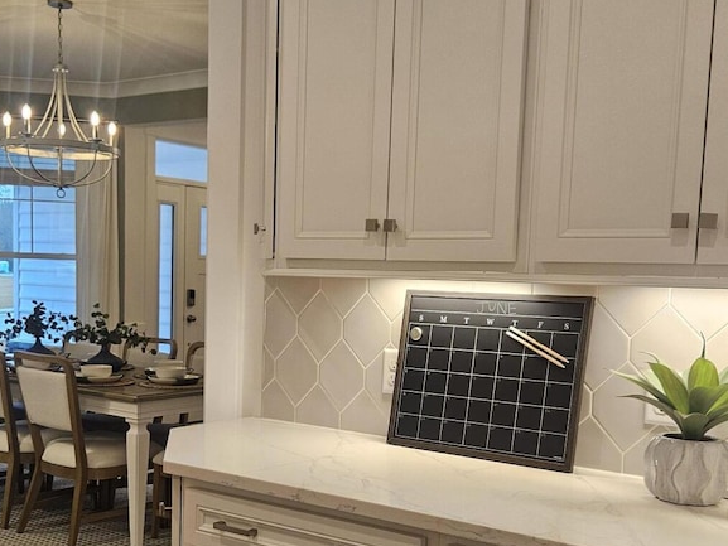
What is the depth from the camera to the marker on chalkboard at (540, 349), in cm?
226.0
